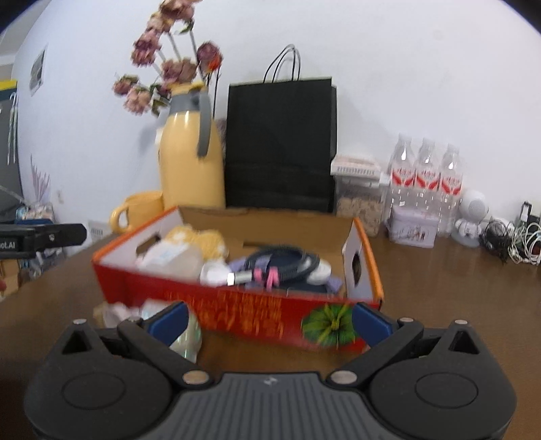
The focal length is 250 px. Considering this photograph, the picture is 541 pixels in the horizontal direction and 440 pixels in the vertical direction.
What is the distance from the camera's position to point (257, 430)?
0.128 ft

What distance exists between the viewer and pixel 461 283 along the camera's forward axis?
0.33 m

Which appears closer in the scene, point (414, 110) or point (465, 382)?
point (465, 382)

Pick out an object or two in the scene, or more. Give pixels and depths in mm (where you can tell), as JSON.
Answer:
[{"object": "cable clutter", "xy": [511, 240]}, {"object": "red cardboard box", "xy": [237, 305], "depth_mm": 224}]

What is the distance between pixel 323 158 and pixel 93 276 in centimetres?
49.0

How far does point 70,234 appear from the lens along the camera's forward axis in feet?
0.52

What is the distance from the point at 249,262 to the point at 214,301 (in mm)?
83

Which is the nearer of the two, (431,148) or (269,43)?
(431,148)

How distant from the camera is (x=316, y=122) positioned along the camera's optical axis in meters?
0.46

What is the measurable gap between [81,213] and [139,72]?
0.87 m

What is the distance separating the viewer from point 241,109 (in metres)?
0.52

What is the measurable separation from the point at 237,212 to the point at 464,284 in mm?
414

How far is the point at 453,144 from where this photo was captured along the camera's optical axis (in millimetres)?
457

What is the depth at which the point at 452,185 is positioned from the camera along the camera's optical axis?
0.45 meters

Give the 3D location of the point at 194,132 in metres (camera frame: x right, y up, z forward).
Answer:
(-0.145, 0.214, 0.435)

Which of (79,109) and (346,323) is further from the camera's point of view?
(79,109)

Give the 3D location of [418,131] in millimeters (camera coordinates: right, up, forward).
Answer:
(354, 269, 485)

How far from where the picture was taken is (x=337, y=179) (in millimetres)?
486
